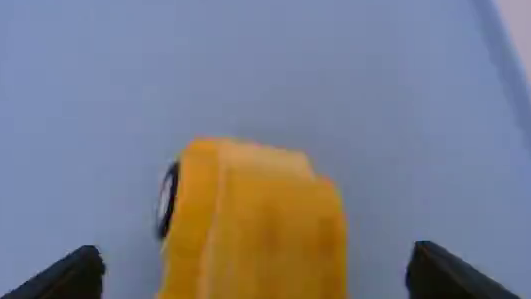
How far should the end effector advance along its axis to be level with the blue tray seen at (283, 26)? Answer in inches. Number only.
5.3
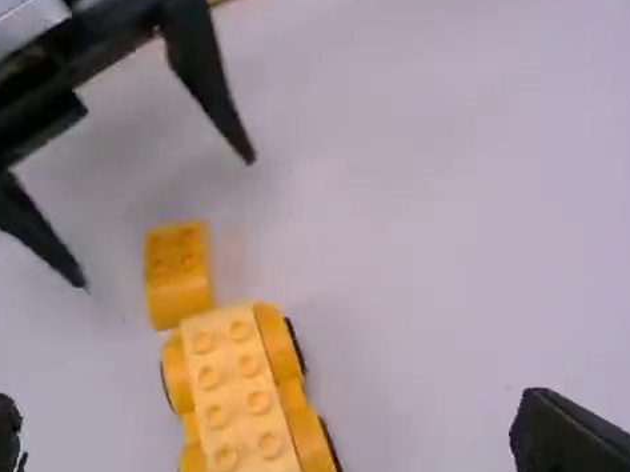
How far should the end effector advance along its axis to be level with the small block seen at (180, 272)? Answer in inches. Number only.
6.2
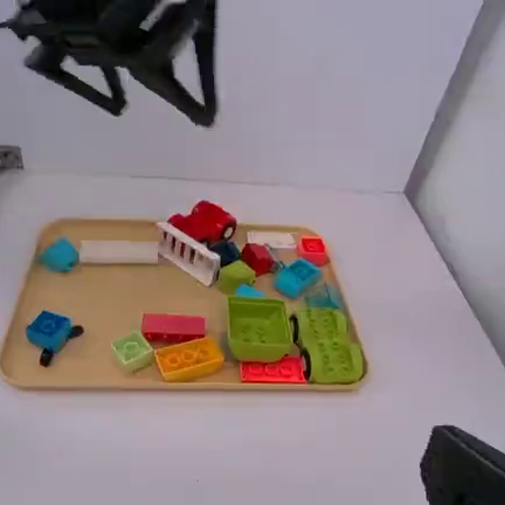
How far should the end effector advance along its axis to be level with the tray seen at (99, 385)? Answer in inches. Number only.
11.2
